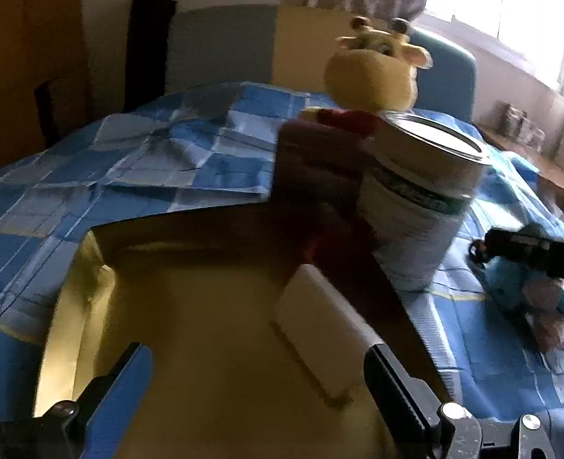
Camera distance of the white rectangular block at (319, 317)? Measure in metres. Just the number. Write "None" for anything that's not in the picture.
0.219
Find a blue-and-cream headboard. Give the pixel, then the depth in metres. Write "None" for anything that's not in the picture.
(450, 67), 0.874 m
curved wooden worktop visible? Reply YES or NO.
NO
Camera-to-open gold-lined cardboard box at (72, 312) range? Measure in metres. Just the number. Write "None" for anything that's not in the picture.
0.218
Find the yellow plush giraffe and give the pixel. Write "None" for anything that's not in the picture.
(374, 67)
